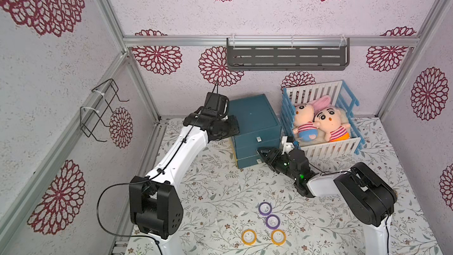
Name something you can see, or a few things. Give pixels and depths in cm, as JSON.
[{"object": "plush doll blue striped shirt", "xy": [308, 132], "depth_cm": 103.1}, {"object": "plush doll orange striped shirt", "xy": [329, 120], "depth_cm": 102.2}]
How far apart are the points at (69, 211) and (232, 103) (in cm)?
64.8
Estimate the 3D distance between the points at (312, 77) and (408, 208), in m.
0.684
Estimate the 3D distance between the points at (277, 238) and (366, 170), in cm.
43.4
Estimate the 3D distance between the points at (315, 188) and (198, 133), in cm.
39.2
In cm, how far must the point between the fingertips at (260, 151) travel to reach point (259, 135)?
7.2
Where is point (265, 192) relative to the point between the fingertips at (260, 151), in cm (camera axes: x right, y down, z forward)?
2.0, 16.9, 1.4
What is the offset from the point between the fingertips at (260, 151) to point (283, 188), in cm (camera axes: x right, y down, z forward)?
9.5, 15.7, 1.9
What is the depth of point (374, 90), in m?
1.171
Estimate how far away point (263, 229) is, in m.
0.876
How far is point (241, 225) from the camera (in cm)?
87.9
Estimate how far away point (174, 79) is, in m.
1.104
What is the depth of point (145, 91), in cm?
112.8
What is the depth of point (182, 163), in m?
0.528
